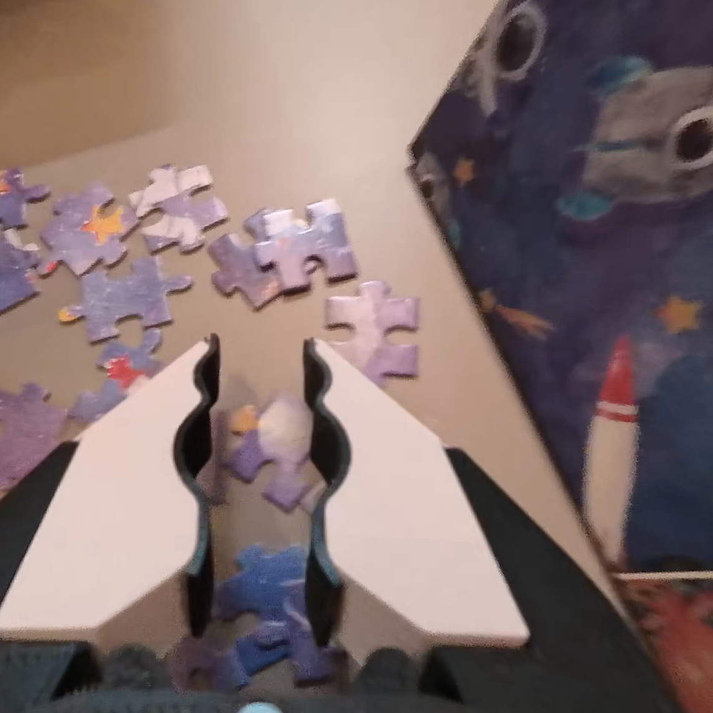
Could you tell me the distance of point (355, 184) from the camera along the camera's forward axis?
0.628 ft

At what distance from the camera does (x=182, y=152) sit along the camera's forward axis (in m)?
0.193

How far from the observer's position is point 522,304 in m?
0.161

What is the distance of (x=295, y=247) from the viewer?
0.180m

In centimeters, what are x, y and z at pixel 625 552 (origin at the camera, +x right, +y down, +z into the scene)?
(7.0, 5.4, 14.9)

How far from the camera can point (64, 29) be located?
0.209 m

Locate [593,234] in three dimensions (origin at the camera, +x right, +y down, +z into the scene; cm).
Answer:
(5.6, -3.0, 14.0)

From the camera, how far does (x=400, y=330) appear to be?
17.6cm

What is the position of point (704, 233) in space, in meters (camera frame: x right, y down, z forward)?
(0.069, -0.025, 0.121)

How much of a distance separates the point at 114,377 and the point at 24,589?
116 mm

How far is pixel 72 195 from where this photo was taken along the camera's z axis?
0.185 meters

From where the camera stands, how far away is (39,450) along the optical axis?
155 mm

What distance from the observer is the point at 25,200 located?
18.4 centimetres
